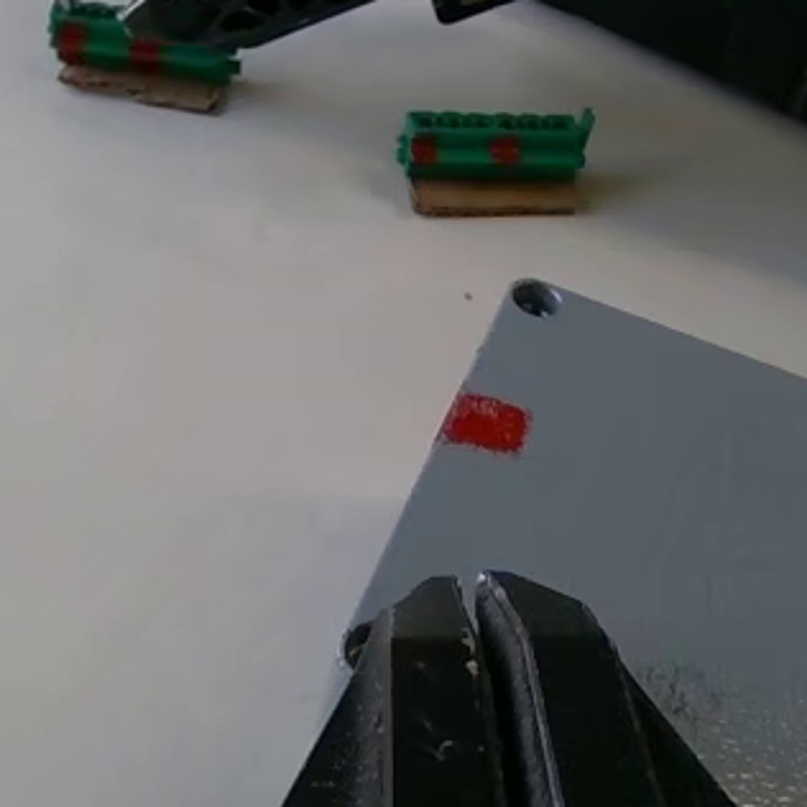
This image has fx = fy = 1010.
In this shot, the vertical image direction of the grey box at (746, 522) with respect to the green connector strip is down.
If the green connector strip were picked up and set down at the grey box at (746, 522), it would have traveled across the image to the right.
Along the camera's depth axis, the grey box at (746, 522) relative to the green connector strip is closer.
